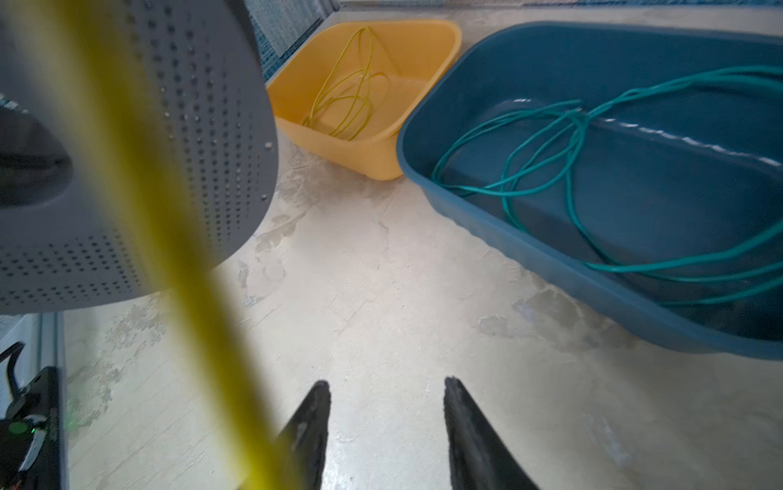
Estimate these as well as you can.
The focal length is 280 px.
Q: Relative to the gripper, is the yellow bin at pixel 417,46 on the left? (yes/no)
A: no
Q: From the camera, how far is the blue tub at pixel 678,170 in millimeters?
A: roughly 192 mm
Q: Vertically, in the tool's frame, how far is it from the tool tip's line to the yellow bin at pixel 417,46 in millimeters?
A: up: 132 mm
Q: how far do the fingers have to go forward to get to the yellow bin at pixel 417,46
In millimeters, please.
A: roughly 311 mm
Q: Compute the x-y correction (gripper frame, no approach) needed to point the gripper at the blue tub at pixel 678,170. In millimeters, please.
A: right: 205 mm; up: 42 mm
